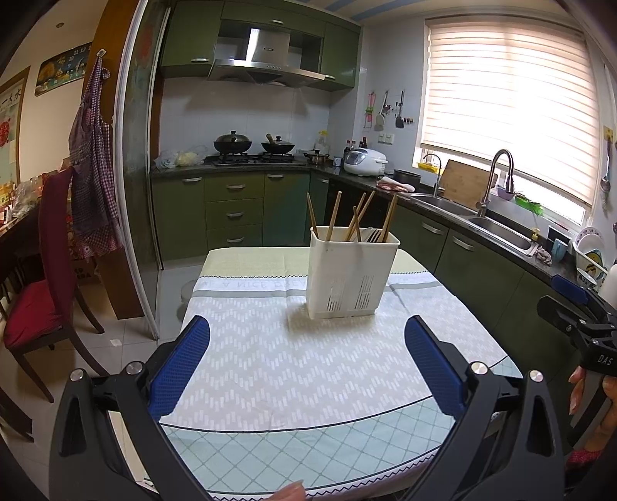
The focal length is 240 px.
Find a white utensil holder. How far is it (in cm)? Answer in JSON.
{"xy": [348, 273], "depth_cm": 37.7}
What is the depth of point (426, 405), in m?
0.257
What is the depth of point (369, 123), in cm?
192.2
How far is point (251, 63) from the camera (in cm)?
133.9
